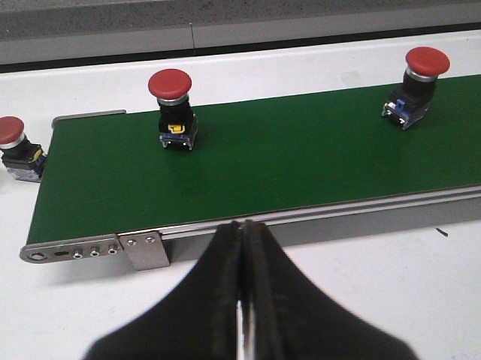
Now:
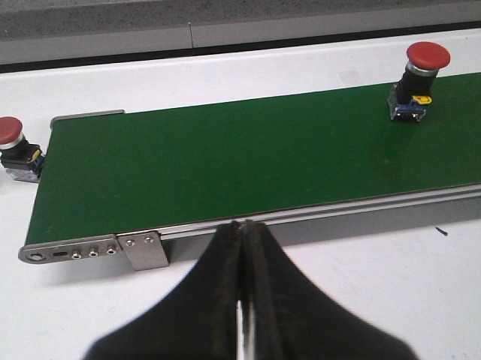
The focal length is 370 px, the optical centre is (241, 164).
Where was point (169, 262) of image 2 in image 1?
[170, 262]
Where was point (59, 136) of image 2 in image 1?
[61, 136]
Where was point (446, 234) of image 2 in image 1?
[447, 235]
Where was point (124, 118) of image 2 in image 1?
[125, 118]
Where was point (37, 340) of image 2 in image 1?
[38, 339]
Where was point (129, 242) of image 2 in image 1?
[130, 242]
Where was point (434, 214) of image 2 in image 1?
[434, 215]
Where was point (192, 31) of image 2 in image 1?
[193, 32]
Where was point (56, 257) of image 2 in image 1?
[58, 257]
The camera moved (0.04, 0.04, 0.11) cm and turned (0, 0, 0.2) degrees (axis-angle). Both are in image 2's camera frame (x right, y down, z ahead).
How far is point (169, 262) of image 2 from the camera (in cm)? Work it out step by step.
Match in image 1: (170, 262)
Lens distortion: small
With the camera's turn undone = (170, 262) rotated by (0, 0, -0.2) degrees = (170, 262)
Disparity in x = 170 - 169 = 1 px, too small to triangulate
Depth ≈ 37.1 cm
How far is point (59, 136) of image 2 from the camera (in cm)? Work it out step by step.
Match in image 1: (61, 136)
Lens distortion: small
With the camera's turn undone = (61, 136) rotated by (0, 0, -0.2) degrees = (61, 137)
Disparity in x = 61 - 59 = 2 px, too small to triangulate
Depth ≈ 38.6 cm
